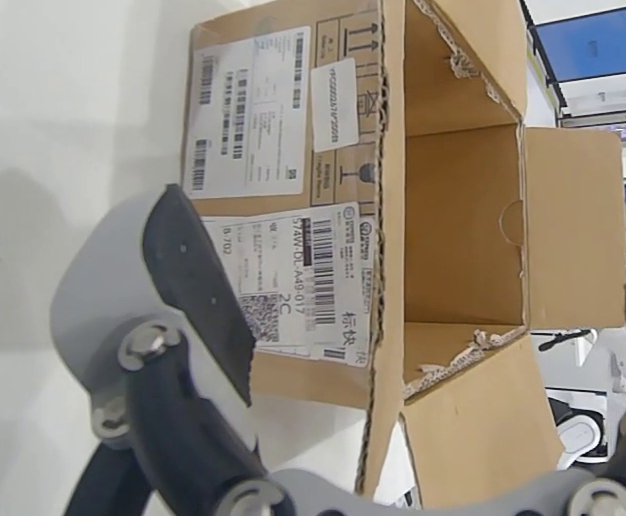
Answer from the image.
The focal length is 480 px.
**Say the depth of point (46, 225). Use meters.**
Around 0.272 m

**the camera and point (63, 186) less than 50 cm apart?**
Yes

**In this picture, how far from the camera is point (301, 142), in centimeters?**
Around 27.2 cm

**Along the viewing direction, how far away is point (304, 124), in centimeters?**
Around 27.2 cm

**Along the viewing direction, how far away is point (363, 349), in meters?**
Around 0.245 m

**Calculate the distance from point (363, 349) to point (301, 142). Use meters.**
Around 0.118 m

